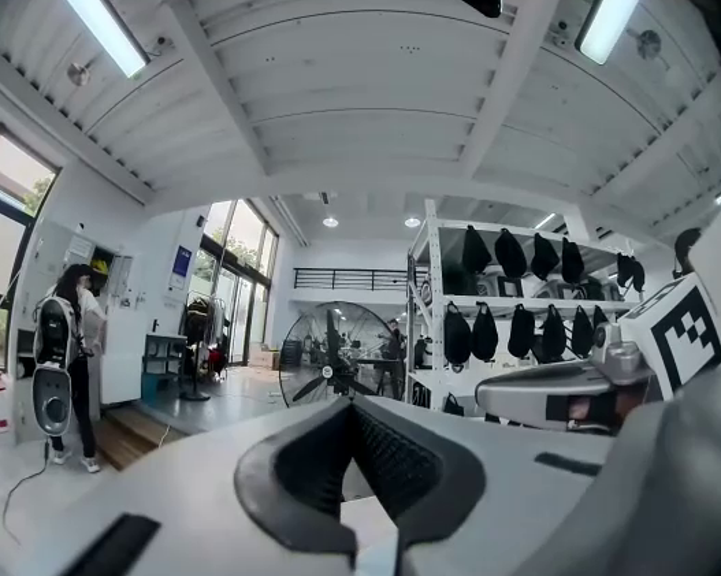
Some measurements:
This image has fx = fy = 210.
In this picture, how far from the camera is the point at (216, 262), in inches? Depth: 152.6 inches.
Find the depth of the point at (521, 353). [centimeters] It's roughly 85.5 centimeters from the lens.
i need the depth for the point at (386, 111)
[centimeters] Close to 138.0 centimeters.
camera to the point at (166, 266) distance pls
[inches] The camera is 92.0 inches from the point at (166, 266).
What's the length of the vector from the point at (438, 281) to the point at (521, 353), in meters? 0.558 meters
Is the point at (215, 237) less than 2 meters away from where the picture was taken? no
